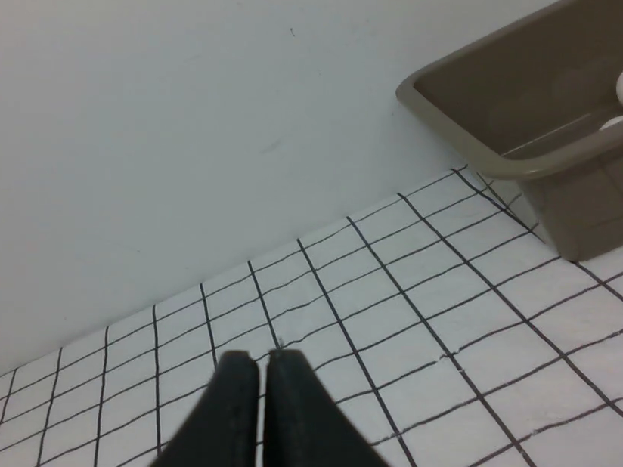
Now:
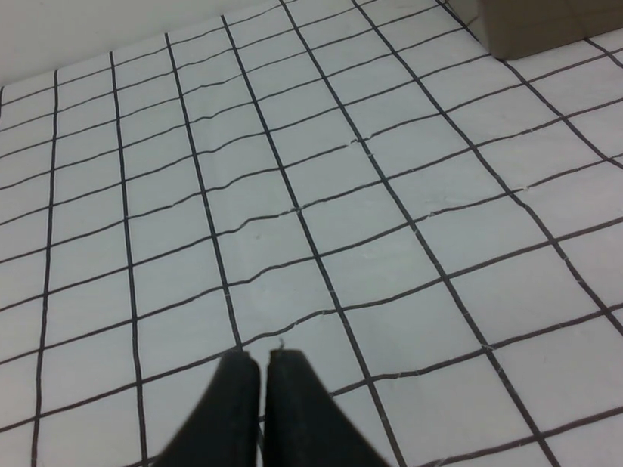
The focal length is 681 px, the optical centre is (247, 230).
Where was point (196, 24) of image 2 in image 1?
[275, 250]
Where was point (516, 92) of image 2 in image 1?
[595, 294]
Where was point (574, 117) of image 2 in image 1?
out of view
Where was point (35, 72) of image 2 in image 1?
[135, 310]
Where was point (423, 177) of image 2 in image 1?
[518, 391]
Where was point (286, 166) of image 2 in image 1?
[380, 388]
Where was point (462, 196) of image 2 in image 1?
[562, 410]
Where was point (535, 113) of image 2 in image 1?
[619, 315]
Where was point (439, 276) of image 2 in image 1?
out of view
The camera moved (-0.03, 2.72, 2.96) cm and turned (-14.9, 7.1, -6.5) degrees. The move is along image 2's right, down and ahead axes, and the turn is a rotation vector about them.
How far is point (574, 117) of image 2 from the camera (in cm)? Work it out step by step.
In image 1: out of view, so can't triangulate
Estimated depth ≈ 34.6 cm
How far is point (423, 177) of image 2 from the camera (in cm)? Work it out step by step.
In image 1: (518, 391)
Lens distortion: small
With the camera's turn undone = (518, 391) rotated by (14.9, -7.1, 6.5) degrees = (409, 231)
Disparity in y = 231 - 177 = 54 px
Pixels from centre = 231 - 230 = 1 px
Depth = (focal length · move down - pixels from centre · move ahead) / disparity = (681 · 2.72 - 1 · 2.96) / 54 = (1852.32 - 2.96) / 54 = 1849.36 / 54 = 34.2 cm
